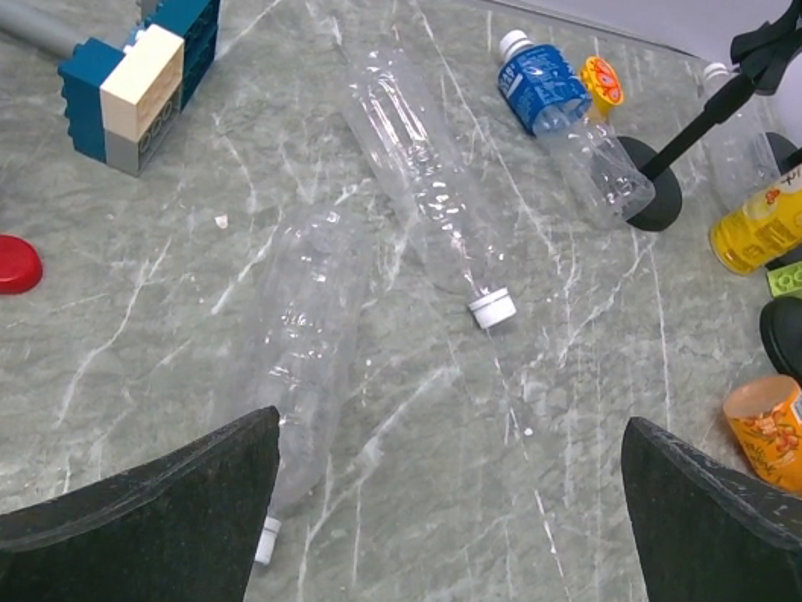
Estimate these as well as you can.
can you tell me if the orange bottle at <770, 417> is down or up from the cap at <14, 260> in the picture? down
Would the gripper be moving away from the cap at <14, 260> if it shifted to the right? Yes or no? yes
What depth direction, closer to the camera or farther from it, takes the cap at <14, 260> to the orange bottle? farther
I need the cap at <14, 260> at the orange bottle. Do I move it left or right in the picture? right
